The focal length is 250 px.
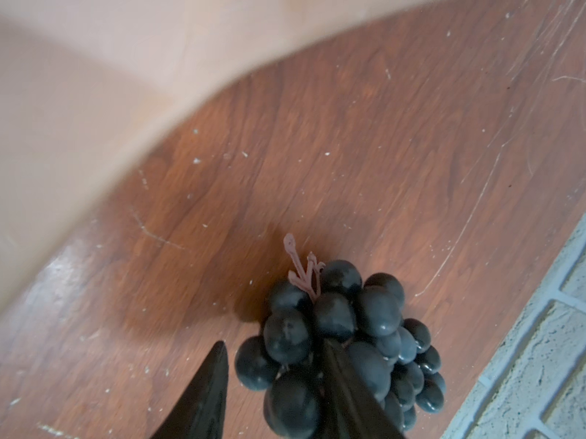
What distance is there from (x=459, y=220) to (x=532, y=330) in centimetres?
31.5

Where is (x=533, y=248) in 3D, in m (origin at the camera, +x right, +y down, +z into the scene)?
(0.255, 0.028, 0.284)

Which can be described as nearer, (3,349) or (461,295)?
(3,349)

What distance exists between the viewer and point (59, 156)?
0.063 metres

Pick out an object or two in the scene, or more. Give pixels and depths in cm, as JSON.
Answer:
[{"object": "dark grapes", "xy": [334, 315], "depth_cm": 9.4}]

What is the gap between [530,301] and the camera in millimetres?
370

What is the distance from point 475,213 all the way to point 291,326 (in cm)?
17.7

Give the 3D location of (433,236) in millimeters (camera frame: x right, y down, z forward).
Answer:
(95, 11, 176)

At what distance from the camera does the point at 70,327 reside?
3.15 inches

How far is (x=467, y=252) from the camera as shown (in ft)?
0.687

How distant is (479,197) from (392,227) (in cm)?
8.8

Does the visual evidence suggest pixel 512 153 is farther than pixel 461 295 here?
No

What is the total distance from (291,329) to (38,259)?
0.270 ft

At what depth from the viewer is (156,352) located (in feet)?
0.326

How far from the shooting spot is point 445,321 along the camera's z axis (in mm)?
235

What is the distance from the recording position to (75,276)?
0.076 meters

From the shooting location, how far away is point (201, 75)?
74mm

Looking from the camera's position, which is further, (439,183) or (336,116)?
(439,183)
